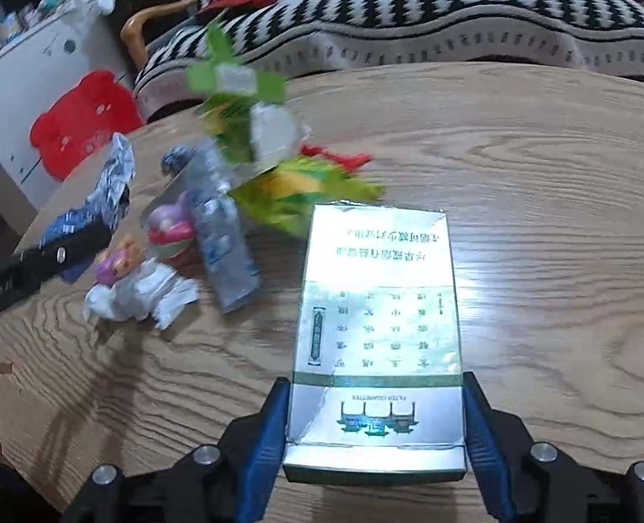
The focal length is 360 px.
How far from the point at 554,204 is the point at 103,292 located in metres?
0.349

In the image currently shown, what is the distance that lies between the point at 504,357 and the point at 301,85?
41.5 centimetres

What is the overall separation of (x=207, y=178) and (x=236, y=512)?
22.5cm

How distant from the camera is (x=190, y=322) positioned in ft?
0.781

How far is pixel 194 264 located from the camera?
0.901 ft

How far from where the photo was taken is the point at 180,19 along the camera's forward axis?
1.048 m

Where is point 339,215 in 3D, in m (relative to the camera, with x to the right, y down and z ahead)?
(0.007, -0.018, 0.143)

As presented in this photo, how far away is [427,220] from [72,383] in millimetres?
298

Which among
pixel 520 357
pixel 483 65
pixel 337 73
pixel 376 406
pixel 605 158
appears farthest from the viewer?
pixel 337 73

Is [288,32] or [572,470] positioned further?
[288,32]

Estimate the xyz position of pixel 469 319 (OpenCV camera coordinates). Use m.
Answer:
(0.078, 0.030, 0.181)

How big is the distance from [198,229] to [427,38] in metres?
0.701

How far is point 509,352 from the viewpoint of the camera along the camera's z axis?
0.162m

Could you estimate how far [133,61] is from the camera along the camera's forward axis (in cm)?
91.4

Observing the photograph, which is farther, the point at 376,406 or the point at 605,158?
the point at 605,158

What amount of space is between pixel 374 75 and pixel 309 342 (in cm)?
39.4

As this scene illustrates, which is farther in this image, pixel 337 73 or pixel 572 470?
pixel 337 73

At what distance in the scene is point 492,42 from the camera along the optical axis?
0.623 meters

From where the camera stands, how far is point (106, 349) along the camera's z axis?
25.1 cm

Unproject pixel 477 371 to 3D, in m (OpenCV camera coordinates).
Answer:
(0.076, 0.054, 0.162)

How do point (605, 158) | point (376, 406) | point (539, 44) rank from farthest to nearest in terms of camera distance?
point (539, 44)
point (605, 158)
point (376, 406)

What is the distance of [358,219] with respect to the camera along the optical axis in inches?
5.56

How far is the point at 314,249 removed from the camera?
0.134m
